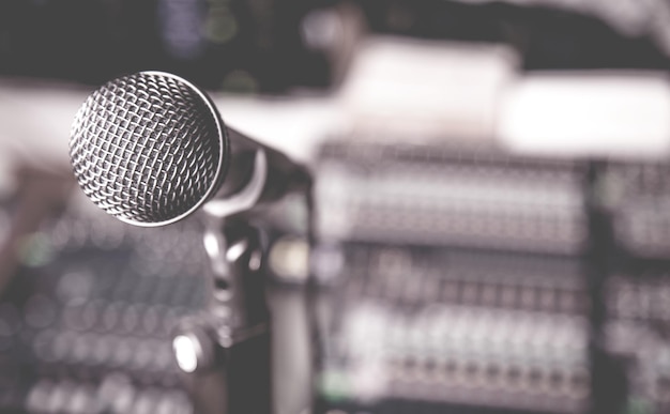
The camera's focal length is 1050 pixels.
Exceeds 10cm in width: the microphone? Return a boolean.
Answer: False
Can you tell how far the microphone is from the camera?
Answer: 36.0cm.
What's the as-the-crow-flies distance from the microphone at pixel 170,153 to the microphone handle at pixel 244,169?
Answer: 3.9cm.
